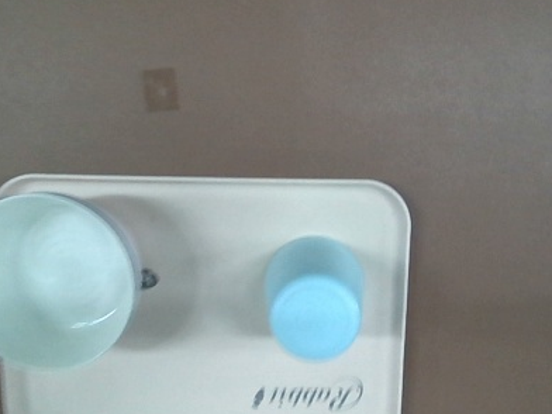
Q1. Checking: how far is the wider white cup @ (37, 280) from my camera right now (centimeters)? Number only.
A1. 39.9

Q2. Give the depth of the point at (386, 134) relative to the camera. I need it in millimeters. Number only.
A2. 397

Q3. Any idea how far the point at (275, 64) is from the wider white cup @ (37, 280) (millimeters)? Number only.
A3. 230

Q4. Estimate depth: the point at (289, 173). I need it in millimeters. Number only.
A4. 403

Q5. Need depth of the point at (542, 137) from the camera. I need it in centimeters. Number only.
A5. 39.3

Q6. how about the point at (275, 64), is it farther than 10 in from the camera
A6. Yep.

